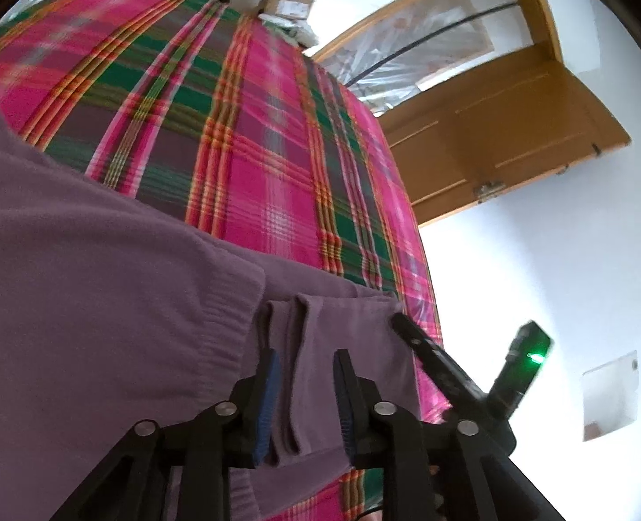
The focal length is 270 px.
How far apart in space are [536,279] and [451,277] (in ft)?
1.785

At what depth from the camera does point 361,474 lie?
189 mm

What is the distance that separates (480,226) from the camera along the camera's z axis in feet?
4.680

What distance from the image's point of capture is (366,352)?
221 millimetres

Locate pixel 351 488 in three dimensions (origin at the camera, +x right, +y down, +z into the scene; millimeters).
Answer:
(30, 198, 175)

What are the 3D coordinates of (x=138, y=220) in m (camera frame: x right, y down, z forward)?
(-0.081, -0.020, 0.101)

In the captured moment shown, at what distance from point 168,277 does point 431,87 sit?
2.207m

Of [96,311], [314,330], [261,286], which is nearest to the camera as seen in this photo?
[96,311]

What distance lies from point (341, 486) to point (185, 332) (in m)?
0.187

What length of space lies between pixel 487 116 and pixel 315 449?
182.7cm

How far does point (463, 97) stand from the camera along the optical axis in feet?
4.595

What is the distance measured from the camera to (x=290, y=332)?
0.536 feet

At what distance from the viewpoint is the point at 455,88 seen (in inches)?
57.49

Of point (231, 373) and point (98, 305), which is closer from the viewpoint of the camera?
point (98, 305)

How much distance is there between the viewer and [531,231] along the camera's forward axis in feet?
3.941

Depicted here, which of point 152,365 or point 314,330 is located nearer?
point 152,365

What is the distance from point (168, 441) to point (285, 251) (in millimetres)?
173

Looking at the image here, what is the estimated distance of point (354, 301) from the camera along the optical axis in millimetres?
223

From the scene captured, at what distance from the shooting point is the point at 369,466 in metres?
0.062

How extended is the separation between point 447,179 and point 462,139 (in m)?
0.301

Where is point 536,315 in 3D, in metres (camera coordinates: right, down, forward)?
(1.188, 0.265, 1.112)

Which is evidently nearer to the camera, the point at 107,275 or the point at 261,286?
the point at 107,275

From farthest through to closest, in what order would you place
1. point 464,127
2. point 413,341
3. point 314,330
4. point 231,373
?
1. point 464,127
2. point 413,341
3. point 314,330
4. point 231,373
